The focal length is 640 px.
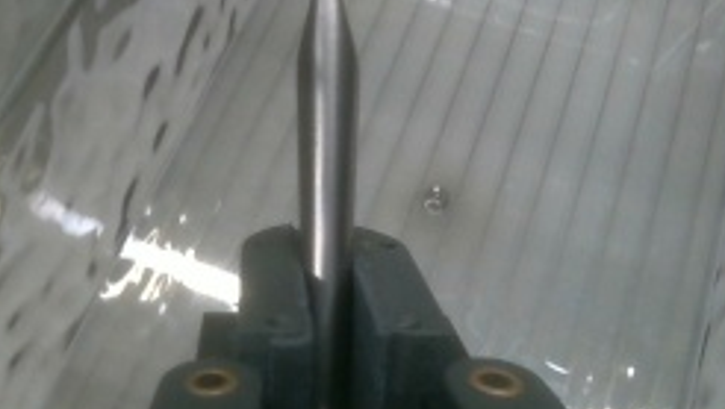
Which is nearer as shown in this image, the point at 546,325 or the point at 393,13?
the point at 546,325

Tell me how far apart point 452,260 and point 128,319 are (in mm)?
88

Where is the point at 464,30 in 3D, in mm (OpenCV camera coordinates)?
(30, -54, 208)

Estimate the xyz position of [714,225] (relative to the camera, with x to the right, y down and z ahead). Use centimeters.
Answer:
(9.3, 0.6, 18.9)

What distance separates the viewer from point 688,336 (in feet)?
0.576

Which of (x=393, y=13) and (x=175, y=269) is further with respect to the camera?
(x=393, y=13)

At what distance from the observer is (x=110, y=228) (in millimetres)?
156

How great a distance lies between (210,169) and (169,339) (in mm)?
50

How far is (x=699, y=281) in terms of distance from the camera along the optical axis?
0.182m

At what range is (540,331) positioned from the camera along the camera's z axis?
17.3 centimetres

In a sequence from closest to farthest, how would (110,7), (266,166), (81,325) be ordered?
(110,7), (81,325), (266,166)

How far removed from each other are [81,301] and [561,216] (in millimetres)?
131

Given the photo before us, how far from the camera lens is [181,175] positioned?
0.585 feet

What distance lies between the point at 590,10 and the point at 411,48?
0.058 m

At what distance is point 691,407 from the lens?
16.7 centimetres

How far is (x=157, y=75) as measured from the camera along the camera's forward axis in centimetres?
15.1

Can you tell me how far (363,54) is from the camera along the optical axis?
201 mm

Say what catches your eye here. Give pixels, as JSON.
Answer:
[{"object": "thin metal utensil", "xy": [322, 104]}]
